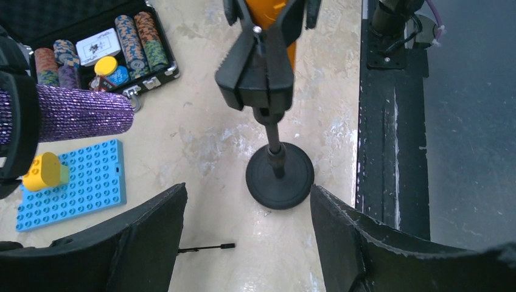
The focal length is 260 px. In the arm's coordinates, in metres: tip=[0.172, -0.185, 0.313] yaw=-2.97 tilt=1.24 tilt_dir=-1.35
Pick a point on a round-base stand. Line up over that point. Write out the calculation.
Round-base stand: pixel (280, 194)
Where the gripper would land: (282, 234)
Error right in the image ≈ -0.001 m
Error up in the image ≈ 0.064 m
Image right, in the arm's axes = (cos(yaw), sin(yaw)) = (cos(-2.97), sin(-2.97)) = (-0.985, -0.171)
Image up, in the arm's axes = (-sin(yaw), cos(yaw)) = (0.171, -0.985)
Move = error right × image right + error up × image up = -0.001 × (-0.985, -0.171) + 0.064 × (0.171, -0.985) = (0.012, -0.063) m
New position = tip + move = (0.172, -0.185) + (0.012, -0.063) = (0.184, -0.248) m
Length of the move = √(0.012² + (-0.063)²) = 0.064 m
Lined up before moving (within 0.02 m)? 0.064 ≥ 0.02, so no
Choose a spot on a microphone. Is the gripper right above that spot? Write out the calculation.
Microphone: pixel (83, 114)
Where the gripper would land: (282, 234)
Error right in the image ≈ -0.120 m
Error up in the image ≈ 0.058 m
Image right, in the arm's axes = (cos(yaw), sin(yaw)) = (cos(-2.97), sin(-2.97)) = (-0.985, -0.171)
Image up, in the arm's axes = (-sin(yaw), cos(yaw)) = (0.171, -0.985)
Move = error right × image right + error up × image up = -0.120 × (-0.985, -0.171) + 0.058 × (0.171, -0.985) = (0.128, -0.037) m
New position = tip + move = (0.172, -0.185) + (0.128, -0.037) = (0.300, -0.222) m
Length of the move = √(0.128² + (-0.037)²) = 0.133 m
Lined up (within 0.02 m)? 0.133 ≥ 0.02, so no
